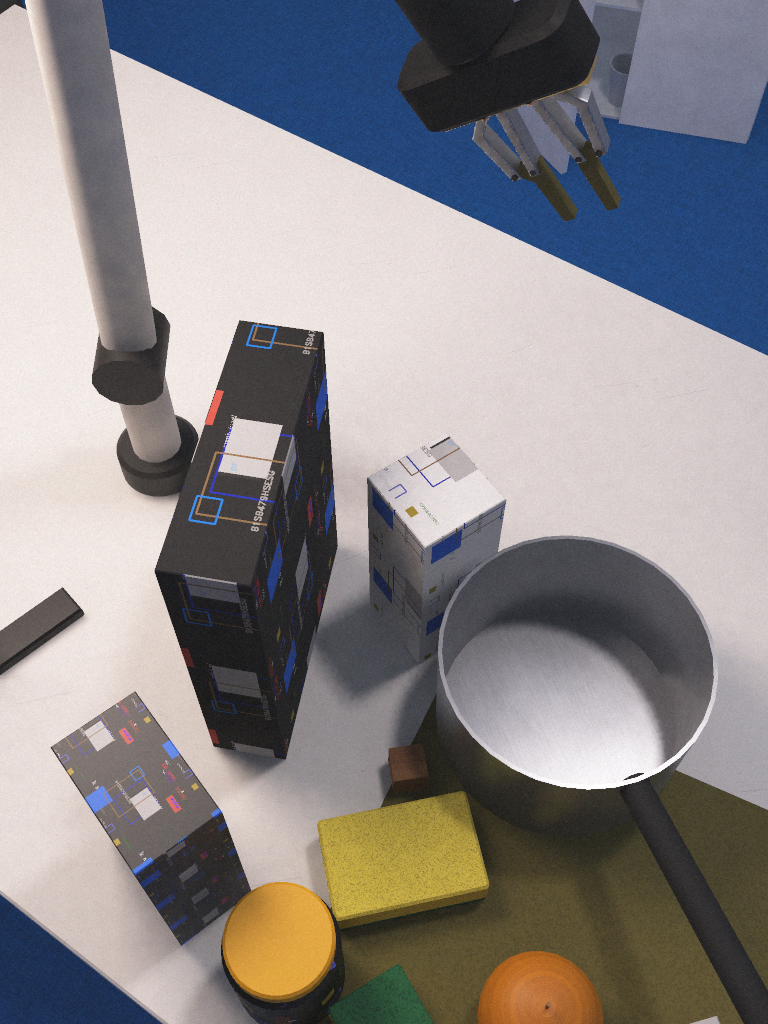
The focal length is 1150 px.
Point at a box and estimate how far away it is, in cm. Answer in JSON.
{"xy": [156, 815], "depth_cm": 69.1}
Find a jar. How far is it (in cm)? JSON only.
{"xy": [284, 954], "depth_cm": 71.5}
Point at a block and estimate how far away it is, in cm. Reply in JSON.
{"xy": [408, 768], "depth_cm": 87.0}
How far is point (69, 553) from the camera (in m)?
1.006
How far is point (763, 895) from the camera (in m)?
0.845
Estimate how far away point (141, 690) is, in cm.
93.5
